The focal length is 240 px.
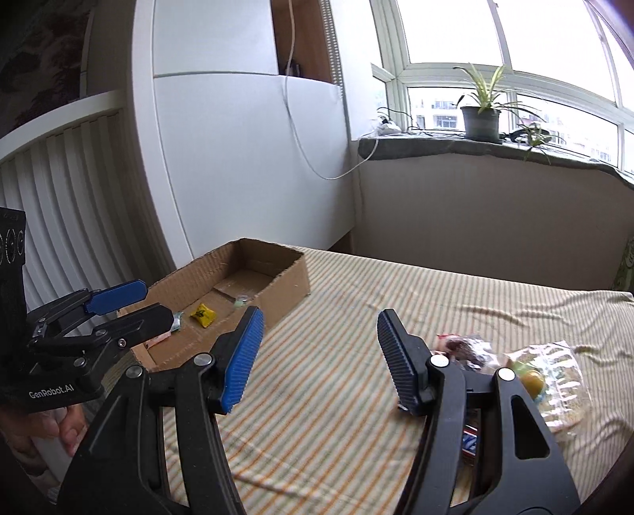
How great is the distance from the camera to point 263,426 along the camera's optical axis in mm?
175

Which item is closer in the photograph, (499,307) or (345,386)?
(345,386)

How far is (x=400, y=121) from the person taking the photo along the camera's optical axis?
122.9 centimetres

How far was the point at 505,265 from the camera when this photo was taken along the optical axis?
60.8 cm

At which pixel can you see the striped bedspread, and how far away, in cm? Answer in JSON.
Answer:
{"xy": [357, 316], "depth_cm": 29.9}

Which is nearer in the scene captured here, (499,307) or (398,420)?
(398,420)

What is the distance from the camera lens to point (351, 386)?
0.21 metres

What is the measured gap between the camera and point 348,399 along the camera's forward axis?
0.641 feet

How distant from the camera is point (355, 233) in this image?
912mm

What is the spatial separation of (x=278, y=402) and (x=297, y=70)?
2.929 feet

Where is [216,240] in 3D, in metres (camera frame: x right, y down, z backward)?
(-0.187, -0.018, -0.422)

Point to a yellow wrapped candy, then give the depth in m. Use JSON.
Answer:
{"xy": [203, 313], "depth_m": 0.316}

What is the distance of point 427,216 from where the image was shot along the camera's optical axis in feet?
2.35

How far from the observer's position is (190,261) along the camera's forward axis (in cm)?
37.3

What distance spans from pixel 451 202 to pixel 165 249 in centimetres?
73.3

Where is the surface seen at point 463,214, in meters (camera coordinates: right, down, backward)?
(0.440, -0.108, -0.640)

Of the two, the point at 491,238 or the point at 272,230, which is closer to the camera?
the point at 272,230

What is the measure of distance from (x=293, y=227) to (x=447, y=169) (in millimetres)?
475

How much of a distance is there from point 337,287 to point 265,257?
0.420 ft

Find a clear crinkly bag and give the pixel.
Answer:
[563, 380]
